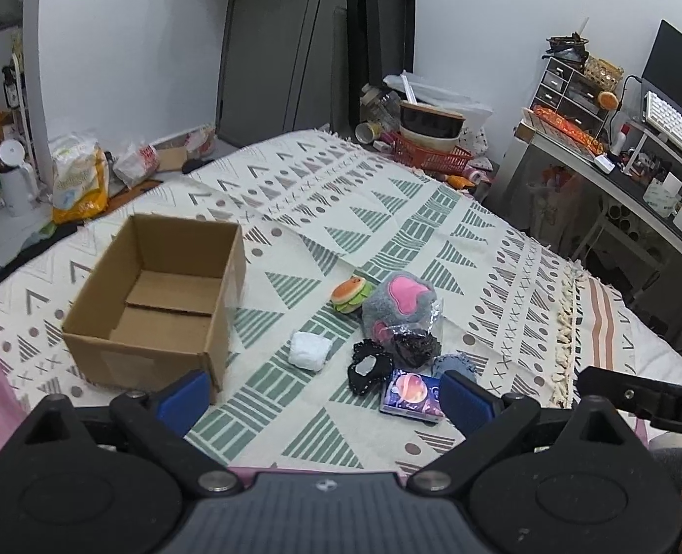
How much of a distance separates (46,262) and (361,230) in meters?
0.52

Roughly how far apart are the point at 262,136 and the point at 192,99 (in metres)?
0.40

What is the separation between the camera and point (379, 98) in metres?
0.93

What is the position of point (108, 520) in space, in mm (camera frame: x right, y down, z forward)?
(-37, 40, 41)

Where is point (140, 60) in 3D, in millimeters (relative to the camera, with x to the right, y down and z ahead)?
(-796, -887, 1131)

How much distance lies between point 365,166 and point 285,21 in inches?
38.74

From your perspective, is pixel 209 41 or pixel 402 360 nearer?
pixel 402 360

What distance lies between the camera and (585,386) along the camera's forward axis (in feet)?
0.54

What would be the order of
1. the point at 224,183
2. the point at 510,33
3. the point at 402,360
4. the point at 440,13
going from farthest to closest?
the point at 440,13 → the point at 510,33 → the point at 224,183 → the point at 402,360

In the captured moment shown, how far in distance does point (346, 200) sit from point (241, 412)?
454 millimetres

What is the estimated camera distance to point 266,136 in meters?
1.63

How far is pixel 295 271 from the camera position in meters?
0.52

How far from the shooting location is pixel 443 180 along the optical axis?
2.851 ft

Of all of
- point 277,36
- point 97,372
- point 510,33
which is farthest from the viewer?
point 277,36

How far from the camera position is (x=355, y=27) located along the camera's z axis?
2.702 ft

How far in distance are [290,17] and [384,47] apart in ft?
2.18

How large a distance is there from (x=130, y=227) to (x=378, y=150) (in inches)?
29.11

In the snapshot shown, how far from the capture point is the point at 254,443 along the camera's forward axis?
12.50 inches

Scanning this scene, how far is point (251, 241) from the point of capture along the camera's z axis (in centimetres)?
54.6

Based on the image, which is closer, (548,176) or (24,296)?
(24,296)

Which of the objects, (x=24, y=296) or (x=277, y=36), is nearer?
(x=24, y=296)

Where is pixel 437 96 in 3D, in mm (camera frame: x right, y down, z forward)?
(267, -495, 896)

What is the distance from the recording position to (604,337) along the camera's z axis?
550 millimetres
